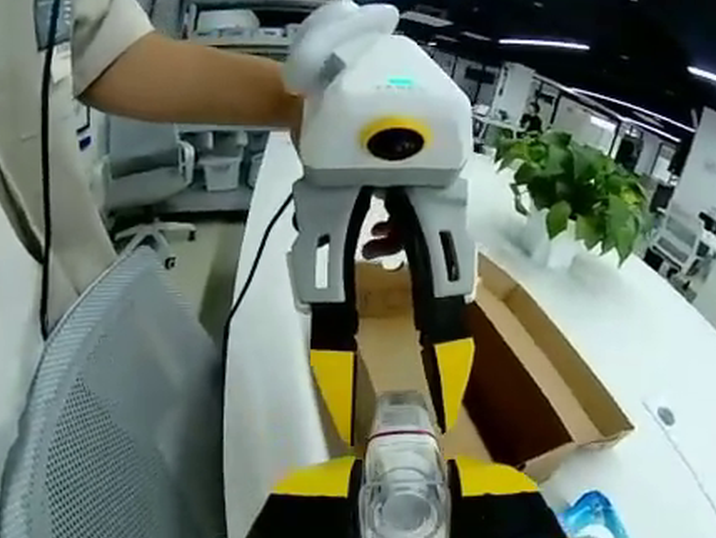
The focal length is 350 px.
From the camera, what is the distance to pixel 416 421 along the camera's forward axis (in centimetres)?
13.0

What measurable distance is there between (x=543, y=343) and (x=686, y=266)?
2.986 m

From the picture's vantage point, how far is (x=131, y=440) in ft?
0.745

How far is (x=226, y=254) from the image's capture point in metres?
2.093

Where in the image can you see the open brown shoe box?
(538,380)

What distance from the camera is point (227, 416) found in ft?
1.047

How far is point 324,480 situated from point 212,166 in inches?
102.42

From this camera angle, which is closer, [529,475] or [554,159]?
[529,475]

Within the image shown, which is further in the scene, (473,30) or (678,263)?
(473,30)

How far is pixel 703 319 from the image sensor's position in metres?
0.630

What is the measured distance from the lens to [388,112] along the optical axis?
0.121 meters

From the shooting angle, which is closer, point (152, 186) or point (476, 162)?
point (476, 162)

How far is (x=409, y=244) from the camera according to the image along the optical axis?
181 mm

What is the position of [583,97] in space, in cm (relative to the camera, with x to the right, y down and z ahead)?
(382.0, -320.5, 477.4)

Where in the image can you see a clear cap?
(404,497)

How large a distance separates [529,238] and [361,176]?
2.271 feet

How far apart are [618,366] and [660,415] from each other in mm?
115

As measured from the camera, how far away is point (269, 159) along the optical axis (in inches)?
44.27

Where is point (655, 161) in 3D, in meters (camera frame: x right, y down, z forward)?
(4.713, -1.963, 4.027)

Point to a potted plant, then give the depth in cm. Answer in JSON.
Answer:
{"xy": [579, 187], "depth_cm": 57.6}
